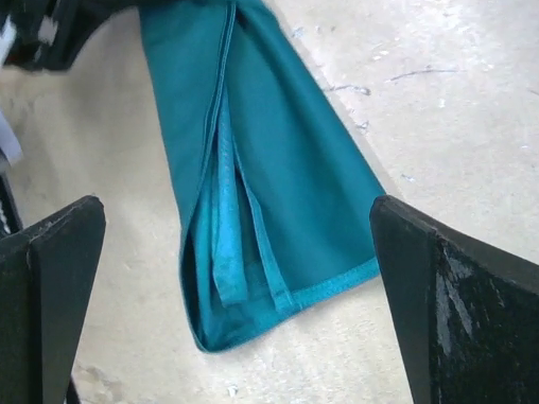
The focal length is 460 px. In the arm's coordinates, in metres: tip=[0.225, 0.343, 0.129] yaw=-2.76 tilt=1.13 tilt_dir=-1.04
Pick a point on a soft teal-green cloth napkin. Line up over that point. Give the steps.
Soft teal-green cloth napkin: at (275, 183)
Going straight down, the gripper lands at: (303, 225)
Offset right in the picture ≈ -0.016 m
Offset up in the picture ≈ 0.024 m
Picture right, in the arm's axes = (cos(yaw), sin(yaw)) = (cos(-2.76), sin(-2.76)) = (-0.928, -0.372)
Picture up, in the arm's axes = (-sin(yaw), cos(yaw)) = (0.372, -0.928)
Move = offset right × picture right + offset up × picture up = -0.016 × (-0.928, -0.372) + 0.024 × (0.372, -0.928) = (0.024, -0.016) m
New position = tip + move = (0.225, 0.343) + (0.024, -0.016) = (0.249, 0.327) m
Length of the move = √(0.024² + (-0.016)²) = 0.029 m
Already lined up (within 0.02 m)? 0.029 ≥ 0.02, so no
